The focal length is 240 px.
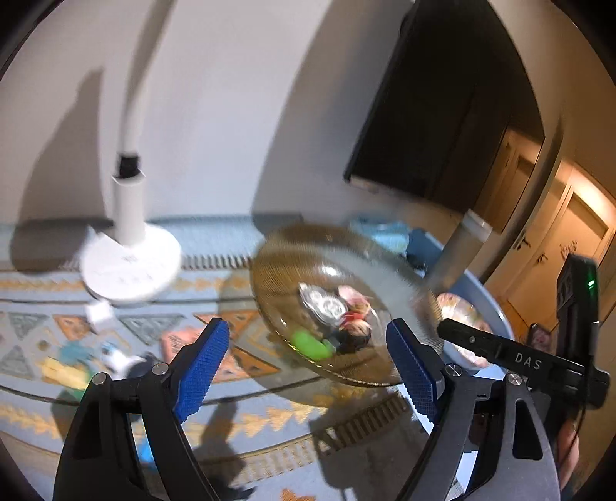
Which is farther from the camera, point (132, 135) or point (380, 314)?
point (380, 314)

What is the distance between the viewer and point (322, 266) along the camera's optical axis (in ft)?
1.27

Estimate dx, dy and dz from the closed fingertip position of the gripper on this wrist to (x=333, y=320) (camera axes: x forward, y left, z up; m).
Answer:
(0.178, -0.038, -0.049)

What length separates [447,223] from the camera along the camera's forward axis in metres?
0.72

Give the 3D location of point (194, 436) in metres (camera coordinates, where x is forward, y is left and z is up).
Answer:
(0.148, 0.098, -0.159)

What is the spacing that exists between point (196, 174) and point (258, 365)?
0.29 m

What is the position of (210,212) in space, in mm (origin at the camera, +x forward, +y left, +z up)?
(380, 164, 78)

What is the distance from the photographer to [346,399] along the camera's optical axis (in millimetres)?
230

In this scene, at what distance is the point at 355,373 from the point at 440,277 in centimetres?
30.0

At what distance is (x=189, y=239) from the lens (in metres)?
0.35

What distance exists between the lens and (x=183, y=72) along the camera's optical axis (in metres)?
0.21

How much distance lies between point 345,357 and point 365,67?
0.45 meters

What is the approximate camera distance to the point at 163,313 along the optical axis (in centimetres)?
23.7

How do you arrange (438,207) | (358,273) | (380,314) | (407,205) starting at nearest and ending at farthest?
(380,314)
(358,273)
(438,207)
(407,205)

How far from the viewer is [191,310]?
0.843ft

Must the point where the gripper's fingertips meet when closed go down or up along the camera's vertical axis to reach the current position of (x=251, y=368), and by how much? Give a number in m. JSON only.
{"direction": "down", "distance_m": 0.083}

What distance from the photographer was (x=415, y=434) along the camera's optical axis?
0.669 feet

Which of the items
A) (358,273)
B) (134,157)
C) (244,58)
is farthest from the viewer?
(358,273)

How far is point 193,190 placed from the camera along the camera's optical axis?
343 mm

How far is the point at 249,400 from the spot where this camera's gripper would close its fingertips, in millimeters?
137

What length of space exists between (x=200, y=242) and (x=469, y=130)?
55.0cm

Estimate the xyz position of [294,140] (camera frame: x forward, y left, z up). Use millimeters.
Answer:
(356, 17, 193)

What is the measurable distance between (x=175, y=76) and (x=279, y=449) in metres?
0.45

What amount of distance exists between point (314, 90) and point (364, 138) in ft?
0.40

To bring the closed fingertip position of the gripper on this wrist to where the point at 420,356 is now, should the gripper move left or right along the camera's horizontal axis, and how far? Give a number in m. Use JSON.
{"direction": "right", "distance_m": 0.046}

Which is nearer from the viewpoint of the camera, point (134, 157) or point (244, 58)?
point (134, 157)

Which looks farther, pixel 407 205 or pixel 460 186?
pixel 407 205
